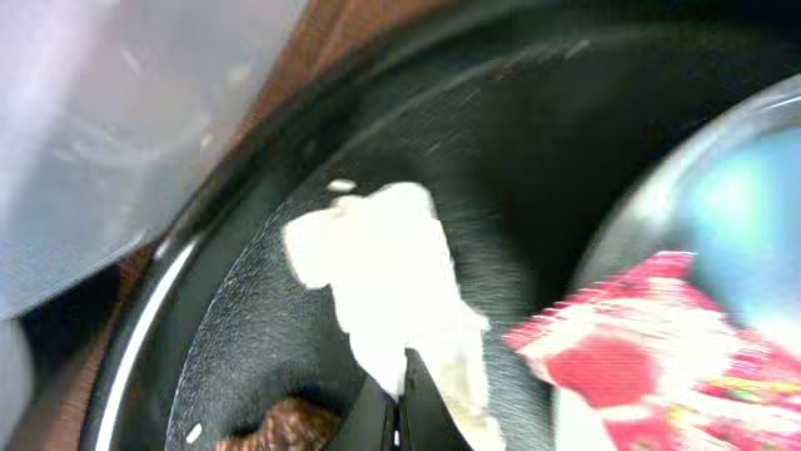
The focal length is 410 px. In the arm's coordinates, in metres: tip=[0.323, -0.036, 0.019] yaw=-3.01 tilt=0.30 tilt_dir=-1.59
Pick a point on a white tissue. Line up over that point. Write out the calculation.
White tissue: at (366, 246)
Going straight down, the gripper lands at: (392, 313)
Error right in the image ≈ -0.008 m
Error up in the image ≈ 0.023 m
Image right, in the arm's axes = (cos(yaw), sin(yaw)) = (cos(-3.01), sin(-3.01)) = (-0.991, -0.131)
Image up, in the arm's axes = (-sin(yaw), cos(yaw)) = (0.131, -0.991)
Move = error right * image right + error up * image up = -0.008 * (-0.991, -0.131) + 0.023 * (0.131, -0.991) = (0.011, -0.022) m
New position = tip + move = (0.323, -0.036) + (0.011, -0.022) = (0.334, -0.058) m
Distance to move = sqrt(0.011^2 + (-0.022)^2) = 0.025 m
Lined up already (within 0.02 m)? 0.025 >= 0.02, so no
